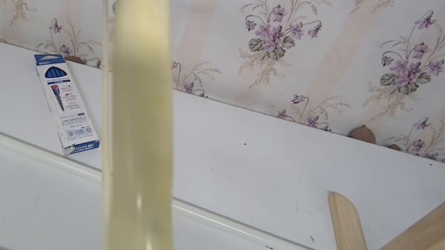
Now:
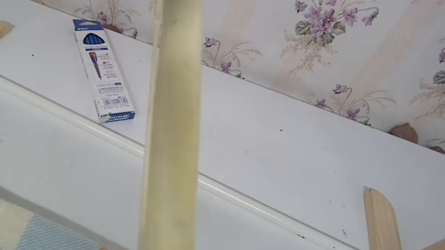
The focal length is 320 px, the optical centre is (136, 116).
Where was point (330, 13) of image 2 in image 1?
[278, 29]
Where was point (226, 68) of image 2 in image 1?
[190, 89]
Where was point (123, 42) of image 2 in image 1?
[86, 72]
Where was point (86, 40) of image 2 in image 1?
[47, 74]
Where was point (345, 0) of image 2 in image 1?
[290, 16]
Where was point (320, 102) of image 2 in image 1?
[281, 113]
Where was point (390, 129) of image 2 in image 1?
[348, 133]
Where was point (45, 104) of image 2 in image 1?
[7, 142]
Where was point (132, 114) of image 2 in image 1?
[97, 143]
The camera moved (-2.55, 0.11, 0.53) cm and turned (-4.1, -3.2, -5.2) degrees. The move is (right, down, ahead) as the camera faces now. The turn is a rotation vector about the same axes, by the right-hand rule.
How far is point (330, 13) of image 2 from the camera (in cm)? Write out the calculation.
Same point in image 1: (278, 29)
Lens distortion: small, but non-square pixels can throw off triangulation
Depth by eye ≈ 47.9 cm
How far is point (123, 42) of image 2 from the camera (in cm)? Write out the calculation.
Same point in image 1: (86, 72)
Lens distortion: small, but non-square pixels can throw off triangulation
Depth by eye ≈ 54.5 cm
